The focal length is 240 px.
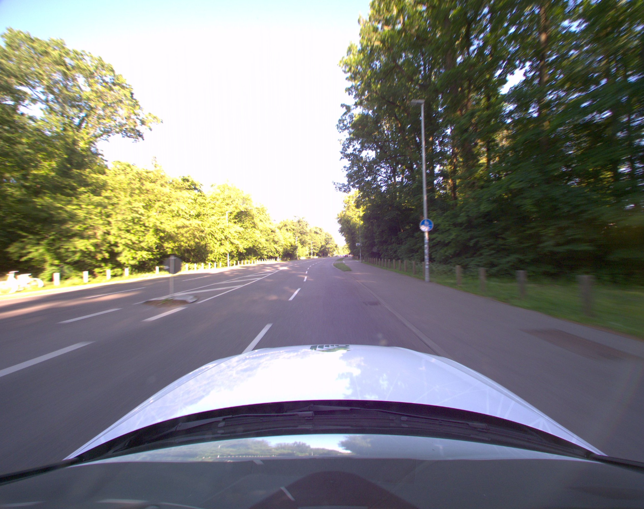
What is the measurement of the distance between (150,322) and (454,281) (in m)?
10.5

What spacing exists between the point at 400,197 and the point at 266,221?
57.7m

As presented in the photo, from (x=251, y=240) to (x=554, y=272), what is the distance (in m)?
39.1

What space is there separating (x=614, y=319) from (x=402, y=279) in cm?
835

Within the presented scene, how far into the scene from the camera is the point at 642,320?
4270 mm

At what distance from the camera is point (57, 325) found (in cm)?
545

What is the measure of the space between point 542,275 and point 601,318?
616 centimetres

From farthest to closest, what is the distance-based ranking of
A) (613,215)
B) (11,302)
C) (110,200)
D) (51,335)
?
(110,200) → (11,302) → (613,215) → (51,335)

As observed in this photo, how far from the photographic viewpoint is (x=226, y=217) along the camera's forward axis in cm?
3761

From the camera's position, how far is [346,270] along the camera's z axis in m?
21.8

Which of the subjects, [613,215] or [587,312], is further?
[613,215]

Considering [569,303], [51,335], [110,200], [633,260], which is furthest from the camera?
[110,200]

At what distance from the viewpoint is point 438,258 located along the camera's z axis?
16390mm

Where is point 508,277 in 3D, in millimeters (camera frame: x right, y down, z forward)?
(7764, 1024, 10298)

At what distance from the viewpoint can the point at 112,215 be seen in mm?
21913

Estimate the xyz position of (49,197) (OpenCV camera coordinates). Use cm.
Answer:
(-2130, -418, 1849)

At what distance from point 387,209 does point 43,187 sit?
30.9 m

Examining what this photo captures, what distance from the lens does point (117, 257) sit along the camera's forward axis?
64.9ft

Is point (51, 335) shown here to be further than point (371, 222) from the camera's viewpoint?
No

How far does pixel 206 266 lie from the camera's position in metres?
32.2

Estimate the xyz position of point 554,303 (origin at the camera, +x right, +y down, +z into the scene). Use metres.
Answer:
(5.31, 1.16, 5.60)

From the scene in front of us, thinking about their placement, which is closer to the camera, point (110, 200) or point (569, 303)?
point (569, 303)

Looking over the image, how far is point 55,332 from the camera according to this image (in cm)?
497
